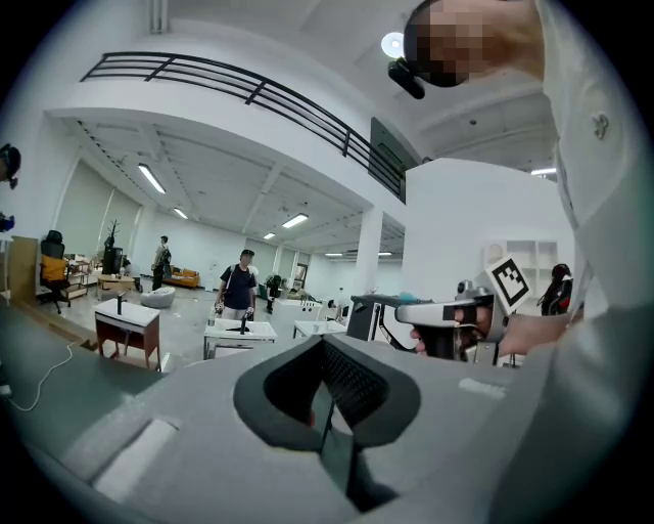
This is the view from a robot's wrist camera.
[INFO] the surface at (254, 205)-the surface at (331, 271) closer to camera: the surface at (254, 205)
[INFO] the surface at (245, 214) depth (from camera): 13.6 ft
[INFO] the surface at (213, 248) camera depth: 16.9 ft
